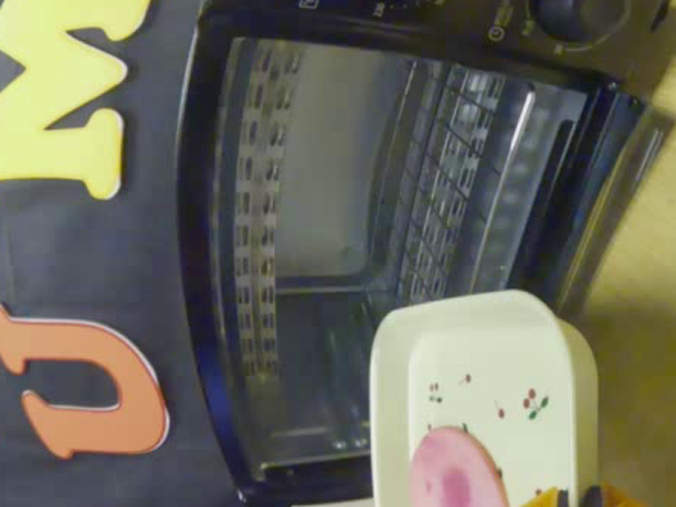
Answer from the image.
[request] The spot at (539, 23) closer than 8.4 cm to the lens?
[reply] No
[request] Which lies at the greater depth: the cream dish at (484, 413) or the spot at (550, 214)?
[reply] The spot at (550, 214)
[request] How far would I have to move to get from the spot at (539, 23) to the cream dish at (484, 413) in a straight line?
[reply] 17.4 cm
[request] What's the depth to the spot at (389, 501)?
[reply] 21.6 cm
